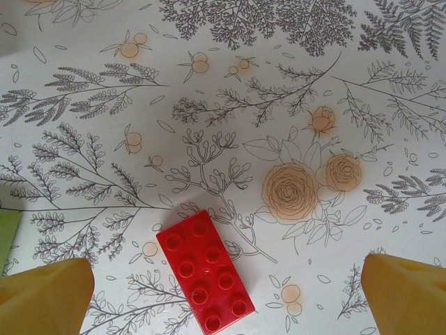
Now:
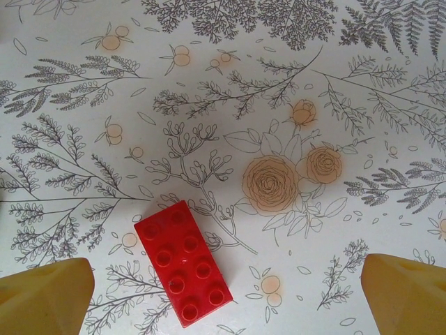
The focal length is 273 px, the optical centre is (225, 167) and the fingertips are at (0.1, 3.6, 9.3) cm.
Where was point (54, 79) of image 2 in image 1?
[73, 88]
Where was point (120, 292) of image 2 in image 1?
[141, 302]
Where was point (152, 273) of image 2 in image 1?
[172, 283]
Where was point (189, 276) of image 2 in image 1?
[212, 286]
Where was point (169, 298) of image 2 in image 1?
[191, 308]
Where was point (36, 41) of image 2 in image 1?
[56, 49]
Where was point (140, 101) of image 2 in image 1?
[159, 109]
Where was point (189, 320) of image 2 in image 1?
[212, 331]
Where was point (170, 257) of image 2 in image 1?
[193, 268]
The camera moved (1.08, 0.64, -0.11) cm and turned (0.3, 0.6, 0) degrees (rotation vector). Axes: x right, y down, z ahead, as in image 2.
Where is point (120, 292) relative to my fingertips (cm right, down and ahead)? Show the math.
In image 1: (141, 302)
Lens distortion: small
With the camera's turn undone = (141, 302) rotated by (-0.3, -0.6, 0) degrees = (138, 304)
Disparity in x = 138 - 120 = 18 px
Pixels from centre = 138 - 225 = -87 px
Depth = (focal length * move right - pixels from centre * move ahead) / disparity = (273 * 1.08 - (-87) * (-0.11)) / 18 = (294.84 - 9.57) / 18 = 285.27 / 18 = 15.8 cm
Right of the camera = (x - centre x) * depth / focal length = (120 - 225) * 15.8 / 273 = -6.1 cm
Down from the camera = (y - centre y) * depth / focal length = (292 - 167) * 15.8 / 273 = 7.2 cm
Offset = (right, down, depth) - fingertips = (-6.1, 7.2, 15.8) - (0.1, 3.6, 9.3) = (-6.2, 3.6, 6.5) cm
Between the fingers? no
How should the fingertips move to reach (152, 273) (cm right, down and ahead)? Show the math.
In image 1: (172, 283)
Lens distortion: small
With the camera's turn undone = (172, 283) rotated by (-0.3, -0.6, 0) degrees = (169, 285)
Disparity in x = 169 - 152 = 17 px
Pixels from centre = 169 - 225 = -56 px
Depth = (focal length * move right - pixels from centre * move ahead) / disparity = (273 * 1.08 - (-56) * (-0.11)) / 17 = (294.84 - 6.16) / 17 = 288.68 / 17 = 17.0 cm
Right of the camera = (x - centre x) * depth / focal length = (152 - 225) * 17.0 / 273 = -4.5 cm
Down from the camera = (y - centre y) * depth / focal length = (273 - 167) * 17.0 / 273 = 6.6 cm
Offset = (right, down, depth) - fingertips = (-4.5, 6.6, 17.0) - (0.1, 3.6, 9.3) = (-4.6, 3.0, 7.7) cm
Between the fingers? no
